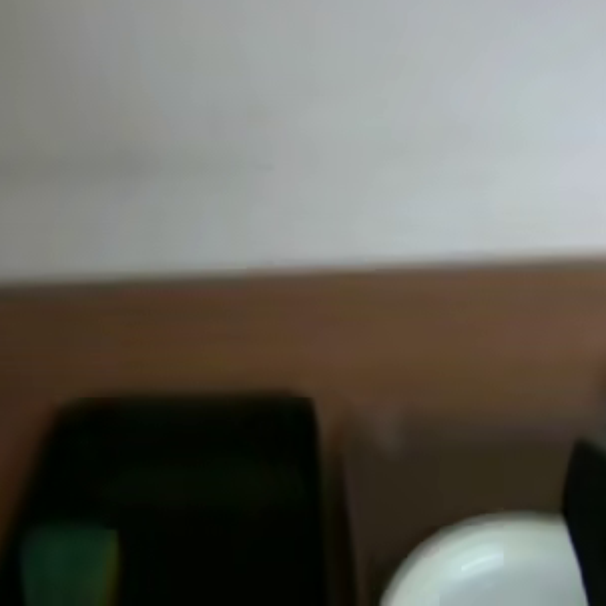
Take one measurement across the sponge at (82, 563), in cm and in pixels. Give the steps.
Real size ≈ 5.4 cm
Opposite edges: (21, 563), (117, 563)
Apparent size = 117 - 21 = 96 px
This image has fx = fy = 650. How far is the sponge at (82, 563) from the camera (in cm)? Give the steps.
Depth = focal length · real size / apparent size = 650 · 5.4 / 96 = 36.6 cm
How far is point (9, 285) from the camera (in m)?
0.681
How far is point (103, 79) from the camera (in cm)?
57.0
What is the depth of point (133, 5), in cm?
53.8
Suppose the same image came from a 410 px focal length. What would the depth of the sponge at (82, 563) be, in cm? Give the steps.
Depth = focal length · real size / apparent size = 410 · 5.4 / 96 = 23.1 cm
